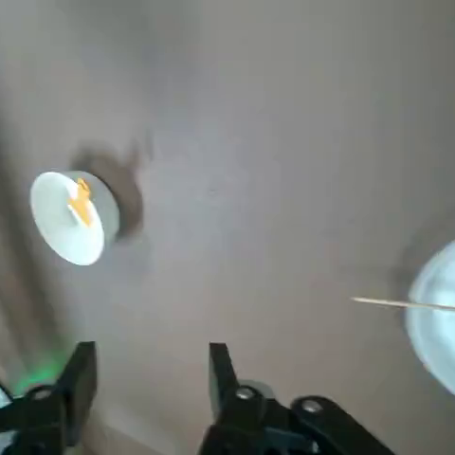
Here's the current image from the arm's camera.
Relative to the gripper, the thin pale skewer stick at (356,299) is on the right.
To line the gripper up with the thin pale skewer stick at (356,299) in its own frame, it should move 170 mm to the right and 27 mm down.
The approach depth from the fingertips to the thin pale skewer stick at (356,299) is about 167 mm.
